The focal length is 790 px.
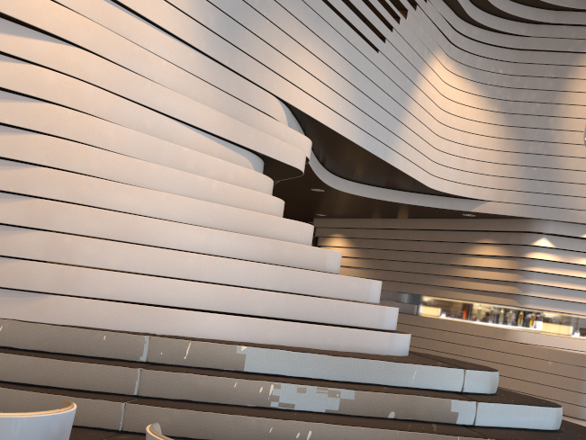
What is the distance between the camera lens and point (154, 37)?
5.31 meters

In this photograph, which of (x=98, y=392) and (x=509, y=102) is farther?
(x=509, y=102)

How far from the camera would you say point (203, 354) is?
4.74 meters

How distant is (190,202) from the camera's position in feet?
17.1

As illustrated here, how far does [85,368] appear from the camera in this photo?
440 cm

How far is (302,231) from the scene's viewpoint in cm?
598

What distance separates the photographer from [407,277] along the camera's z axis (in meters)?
13.8

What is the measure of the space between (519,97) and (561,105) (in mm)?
568

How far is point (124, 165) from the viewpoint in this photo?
4938 millimetres

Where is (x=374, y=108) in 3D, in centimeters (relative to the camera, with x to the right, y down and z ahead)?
(89, -121, 891)

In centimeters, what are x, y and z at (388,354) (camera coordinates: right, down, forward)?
(68, 95, 561)

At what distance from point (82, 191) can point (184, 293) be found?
0.89 meters

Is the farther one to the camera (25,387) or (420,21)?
(420,21)

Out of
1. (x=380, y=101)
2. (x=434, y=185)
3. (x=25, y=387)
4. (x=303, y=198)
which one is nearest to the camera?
(x=25, y=387)

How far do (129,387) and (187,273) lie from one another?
2.88 ft

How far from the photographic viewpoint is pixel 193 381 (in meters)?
4.54

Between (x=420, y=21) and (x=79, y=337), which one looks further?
(x=420, y=21)

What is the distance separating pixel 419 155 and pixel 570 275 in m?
3.24

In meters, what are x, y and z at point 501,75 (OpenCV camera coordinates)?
(2.94, -2.03, 11.67)

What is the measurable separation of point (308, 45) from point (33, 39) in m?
3.33

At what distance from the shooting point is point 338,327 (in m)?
5.39

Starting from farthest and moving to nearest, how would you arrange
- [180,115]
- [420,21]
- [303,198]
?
1. [303,198]
2. [420,21]
3. [180,115]

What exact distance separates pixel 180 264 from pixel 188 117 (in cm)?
119
